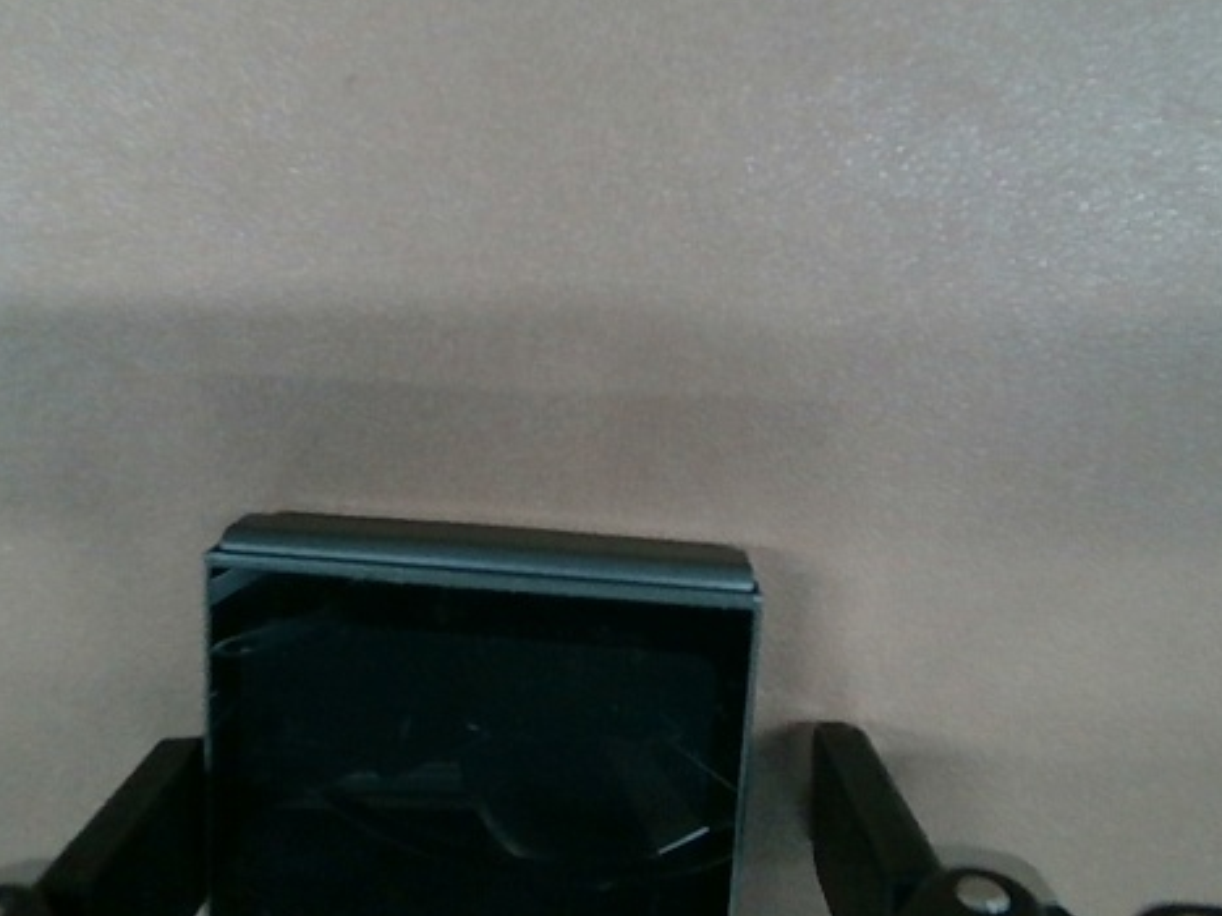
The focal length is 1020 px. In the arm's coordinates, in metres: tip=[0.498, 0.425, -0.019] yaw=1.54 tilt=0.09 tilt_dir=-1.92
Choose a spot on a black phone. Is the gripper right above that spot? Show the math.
Black phone: at (480, 747)
Spot straight below the gripper: (515, 752)
Gap right in the picture ≈ 0.001 m
Gap up in the picture ≈ 0.017 m
Picture right, in the arm's axes = (cos(yaw), sin(yaw)) = (cos(1.54), sin(1.54)) = (0.031, 1.000)
Picture up, in the arm's axes = (-sin(yaw), cos(yaw)) = (-1.000, 0.031)
Move = gap right × picture right + gap up × picture up = 0.001 × (0.031, 1.000) + 0.017 × (-1.000, 0.031) = (-0.017, 0.002) m
Target = tip + move = (0.498, 0.425) + (-0.017, 0.002) = (0.481, 0.427) m
Distance to move = √((-0.017)² + 0.002²) = 0.017 m
Lined up (within 0.02 m)? 0.017 < 0.02, so yes
